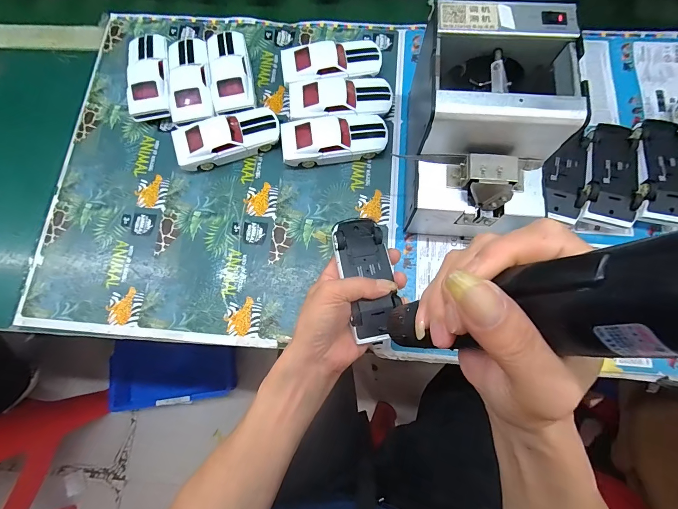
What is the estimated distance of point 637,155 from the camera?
37.3 centimetres

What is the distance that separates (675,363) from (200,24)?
72.5cm

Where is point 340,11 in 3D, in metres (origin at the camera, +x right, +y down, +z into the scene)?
(0.003, -0.397, 0.532)

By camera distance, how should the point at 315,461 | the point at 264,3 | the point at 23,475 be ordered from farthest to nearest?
1. the point at 23,475
2. the point at 264,3
3. the point at 315,461

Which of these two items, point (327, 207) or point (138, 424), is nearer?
point (327, 207)

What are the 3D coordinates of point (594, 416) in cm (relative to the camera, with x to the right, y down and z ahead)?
(62.8, 39.7, 80.0)

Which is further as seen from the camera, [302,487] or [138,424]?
[138,424]

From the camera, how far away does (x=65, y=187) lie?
419 mm

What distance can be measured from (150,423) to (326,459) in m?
0.883

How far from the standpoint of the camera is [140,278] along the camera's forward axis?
389 millimetres

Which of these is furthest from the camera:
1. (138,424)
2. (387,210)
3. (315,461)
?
(138,424)

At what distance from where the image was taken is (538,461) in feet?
0.626

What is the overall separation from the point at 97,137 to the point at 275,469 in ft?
1.531

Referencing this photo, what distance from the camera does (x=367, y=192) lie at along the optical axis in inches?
16.04

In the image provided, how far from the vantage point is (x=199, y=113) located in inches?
16.05

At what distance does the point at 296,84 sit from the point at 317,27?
0.404ft

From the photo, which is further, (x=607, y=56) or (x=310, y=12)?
(x=310, y=12)

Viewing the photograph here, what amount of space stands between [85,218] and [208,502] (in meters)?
0.357

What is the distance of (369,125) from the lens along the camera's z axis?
0.403 meters

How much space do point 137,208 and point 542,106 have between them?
1.468 feet

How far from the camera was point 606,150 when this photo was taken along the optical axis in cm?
37.5

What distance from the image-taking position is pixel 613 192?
13.85 inches

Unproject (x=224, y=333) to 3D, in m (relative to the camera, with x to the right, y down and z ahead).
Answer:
(-0.131, 0.091, 0.373)
